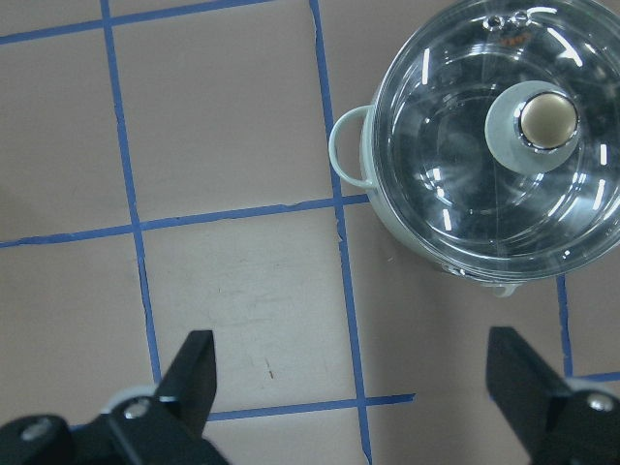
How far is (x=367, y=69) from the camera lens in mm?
503

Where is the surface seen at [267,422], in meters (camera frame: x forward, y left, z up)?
(0.535, 0.059, -0.227)

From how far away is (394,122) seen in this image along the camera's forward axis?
393 mm

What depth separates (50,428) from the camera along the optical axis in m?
0.093

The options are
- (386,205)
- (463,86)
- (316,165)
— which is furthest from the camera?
(316,165)

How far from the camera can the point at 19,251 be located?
1.762 feet

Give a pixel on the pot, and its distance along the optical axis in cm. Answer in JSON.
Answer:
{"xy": [465, 184], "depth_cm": 46.6}

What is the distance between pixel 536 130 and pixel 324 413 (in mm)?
384

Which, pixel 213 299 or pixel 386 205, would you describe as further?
pixel 213 299

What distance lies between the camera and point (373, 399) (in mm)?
526

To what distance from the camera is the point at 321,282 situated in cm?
52.1

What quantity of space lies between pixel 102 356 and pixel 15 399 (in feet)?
0.411

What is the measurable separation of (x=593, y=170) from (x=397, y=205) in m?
0.189

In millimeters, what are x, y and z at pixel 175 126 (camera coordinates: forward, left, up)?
(518, 163, 120)

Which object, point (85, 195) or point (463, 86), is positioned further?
point (85, 195)

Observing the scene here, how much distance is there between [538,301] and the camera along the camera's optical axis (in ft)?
1.669

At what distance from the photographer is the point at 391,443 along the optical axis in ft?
1.733

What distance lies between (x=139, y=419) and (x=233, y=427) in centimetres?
48.8
